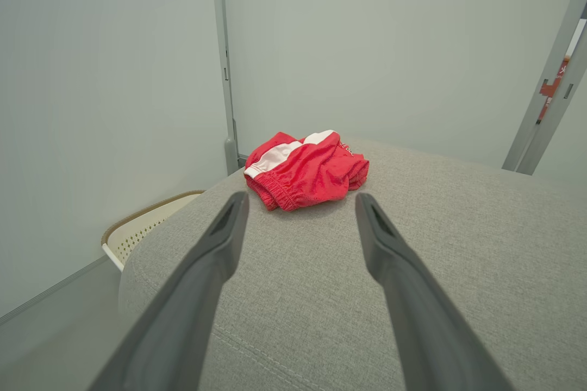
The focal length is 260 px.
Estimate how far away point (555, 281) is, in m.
0.249
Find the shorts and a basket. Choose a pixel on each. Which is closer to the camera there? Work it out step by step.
Shorts: at (304, 169), depth ~ 36.1 cm
Basket: at (144, 223), depth ~ 73.4 cm
Compare the depths: 36.1 < 73.4
Answer: shorts
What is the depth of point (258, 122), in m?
1.098
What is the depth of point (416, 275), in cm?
7.3
